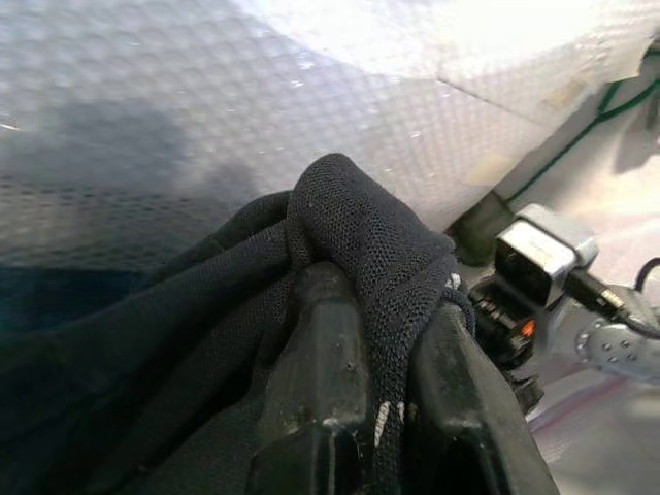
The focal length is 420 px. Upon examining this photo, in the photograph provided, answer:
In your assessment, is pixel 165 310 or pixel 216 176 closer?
pixel 165 310

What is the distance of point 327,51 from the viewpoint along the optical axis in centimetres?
18.5

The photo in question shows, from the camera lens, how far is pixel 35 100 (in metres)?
0.15

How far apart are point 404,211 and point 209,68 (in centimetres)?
11.7

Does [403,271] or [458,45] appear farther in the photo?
[458,45]

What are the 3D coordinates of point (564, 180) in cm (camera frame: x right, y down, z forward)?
(31.8, -8.9, 56.9)

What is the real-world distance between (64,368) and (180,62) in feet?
0.38

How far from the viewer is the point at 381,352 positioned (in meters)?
0.07

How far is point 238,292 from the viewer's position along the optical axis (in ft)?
0.35

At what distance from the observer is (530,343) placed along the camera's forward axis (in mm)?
265

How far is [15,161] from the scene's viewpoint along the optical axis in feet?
0.54

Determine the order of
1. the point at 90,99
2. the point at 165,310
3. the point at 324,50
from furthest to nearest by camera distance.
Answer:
the point at 324,50, the point at 90,99, the point at 165,310

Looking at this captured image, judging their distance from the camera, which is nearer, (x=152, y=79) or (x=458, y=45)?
(x=152, y=79)

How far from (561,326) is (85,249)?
0.960 ft

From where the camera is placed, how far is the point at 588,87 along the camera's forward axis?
1.132 ft

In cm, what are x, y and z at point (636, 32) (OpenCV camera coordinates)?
(22.9, -16.1, 31.2)

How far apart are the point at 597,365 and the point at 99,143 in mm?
315

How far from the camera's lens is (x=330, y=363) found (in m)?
0.06

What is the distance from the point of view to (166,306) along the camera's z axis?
104 mm

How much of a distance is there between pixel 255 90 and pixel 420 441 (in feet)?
0.54

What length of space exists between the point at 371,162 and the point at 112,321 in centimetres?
19.1

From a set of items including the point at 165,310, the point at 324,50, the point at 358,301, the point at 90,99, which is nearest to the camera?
the point at 358,301

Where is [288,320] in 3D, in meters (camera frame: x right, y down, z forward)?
(-0.010, 0.017, 0.096)
